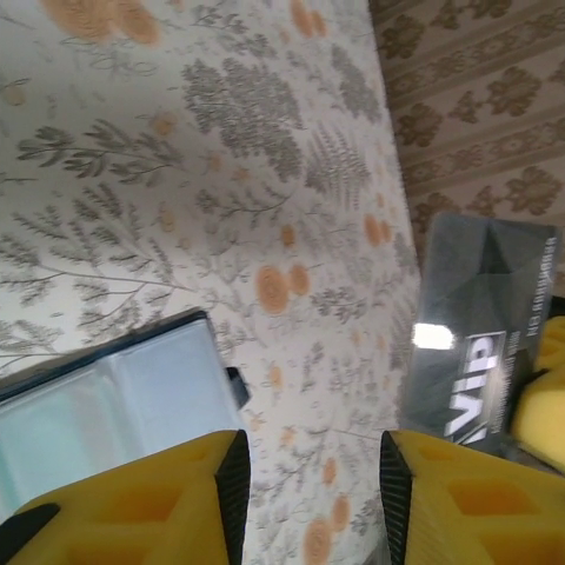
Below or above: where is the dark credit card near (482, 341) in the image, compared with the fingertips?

above

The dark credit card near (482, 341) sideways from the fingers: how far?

right 41 millimeters

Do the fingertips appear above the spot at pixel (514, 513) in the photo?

yes

